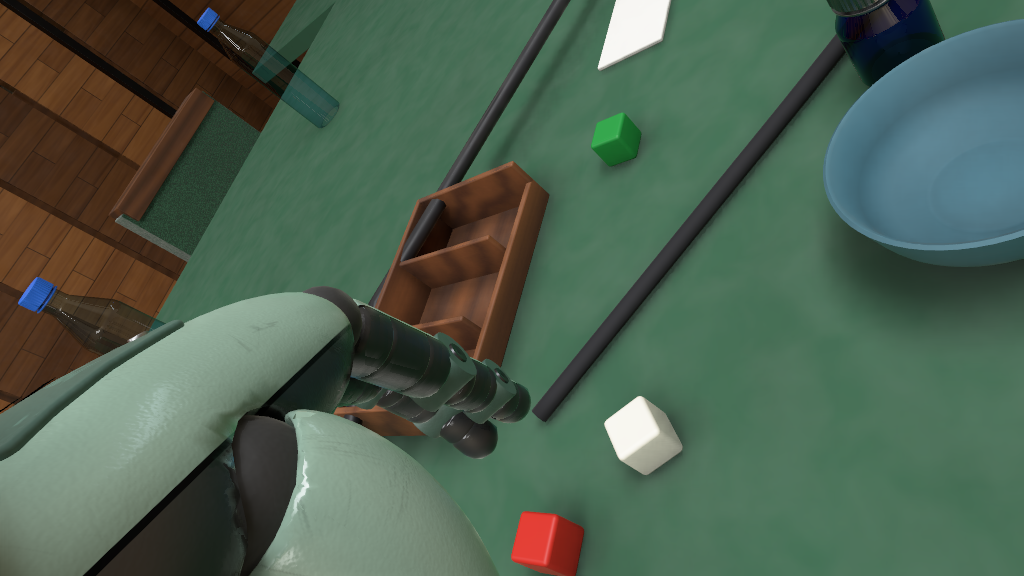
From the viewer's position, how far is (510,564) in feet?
1.313

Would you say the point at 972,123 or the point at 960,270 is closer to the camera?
the point at 960,270

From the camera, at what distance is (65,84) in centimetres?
286.4

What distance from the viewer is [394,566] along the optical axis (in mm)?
74

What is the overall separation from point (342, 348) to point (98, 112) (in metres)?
3.453

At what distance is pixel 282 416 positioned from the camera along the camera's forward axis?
0.277 feet

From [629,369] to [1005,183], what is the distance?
0.214 m

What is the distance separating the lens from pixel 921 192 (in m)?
0.334

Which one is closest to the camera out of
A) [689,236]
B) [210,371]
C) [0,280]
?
[210,371]

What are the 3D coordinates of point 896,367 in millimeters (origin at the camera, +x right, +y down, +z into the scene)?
(178, 37, 307)

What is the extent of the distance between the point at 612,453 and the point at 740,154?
208mm

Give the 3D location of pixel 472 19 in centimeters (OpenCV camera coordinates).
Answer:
(-5.6, -38.4, 94.8)

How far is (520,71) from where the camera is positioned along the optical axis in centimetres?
64.8

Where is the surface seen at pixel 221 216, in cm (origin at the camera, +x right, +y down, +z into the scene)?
(-60.0, -14.8, 137.2)

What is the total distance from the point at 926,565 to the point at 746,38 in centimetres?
38.7

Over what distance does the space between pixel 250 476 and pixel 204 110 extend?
2.120 metres

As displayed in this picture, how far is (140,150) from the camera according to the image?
9.974ft

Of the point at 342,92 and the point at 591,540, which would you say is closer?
the point at 591,540

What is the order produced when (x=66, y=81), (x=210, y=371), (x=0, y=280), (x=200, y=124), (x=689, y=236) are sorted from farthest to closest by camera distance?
(x=66, y=81) > (x=0, y=280) > (x=200, y=124) > (x=689, y=236) > (x=210, y=371)

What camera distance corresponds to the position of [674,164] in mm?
487

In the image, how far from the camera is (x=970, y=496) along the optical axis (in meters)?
0.263

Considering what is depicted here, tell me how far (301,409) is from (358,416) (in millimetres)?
456

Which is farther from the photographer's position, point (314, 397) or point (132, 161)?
point (132, 161)
